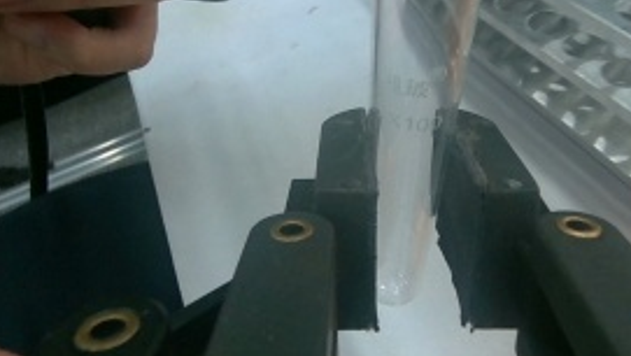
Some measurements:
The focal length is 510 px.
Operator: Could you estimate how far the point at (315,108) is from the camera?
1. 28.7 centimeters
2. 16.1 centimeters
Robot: 1. 28.7 centimeters
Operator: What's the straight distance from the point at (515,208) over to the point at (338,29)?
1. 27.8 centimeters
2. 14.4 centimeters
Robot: 1. 27.8 centimeters
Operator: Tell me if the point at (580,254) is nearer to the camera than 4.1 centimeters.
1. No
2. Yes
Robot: 1. No
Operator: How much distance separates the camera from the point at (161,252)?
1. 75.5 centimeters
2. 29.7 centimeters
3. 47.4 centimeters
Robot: 2. 29.7 centimeters
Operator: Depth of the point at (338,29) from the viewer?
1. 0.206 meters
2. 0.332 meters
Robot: 2. 0.332 meters
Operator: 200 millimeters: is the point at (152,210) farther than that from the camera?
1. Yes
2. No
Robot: 1. Yes
